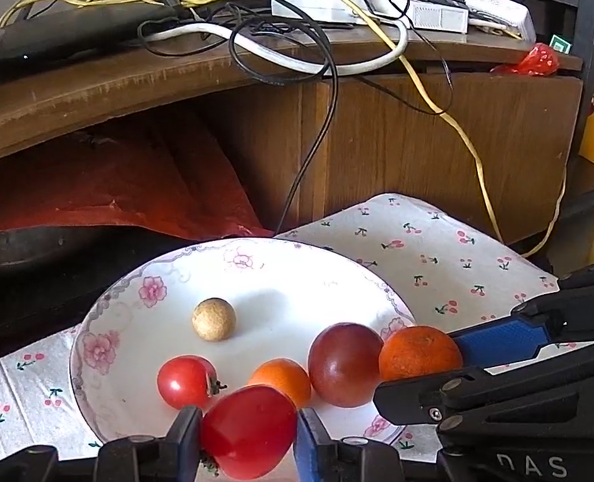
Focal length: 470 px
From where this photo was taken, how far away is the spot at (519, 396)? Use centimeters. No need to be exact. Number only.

11

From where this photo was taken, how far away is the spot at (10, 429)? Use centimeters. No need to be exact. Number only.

20

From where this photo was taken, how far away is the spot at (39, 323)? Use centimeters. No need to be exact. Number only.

32

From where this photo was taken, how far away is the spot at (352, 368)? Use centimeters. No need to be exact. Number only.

21

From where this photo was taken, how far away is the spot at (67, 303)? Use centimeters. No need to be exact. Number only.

34

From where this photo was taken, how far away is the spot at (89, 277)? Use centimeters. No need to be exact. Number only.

35

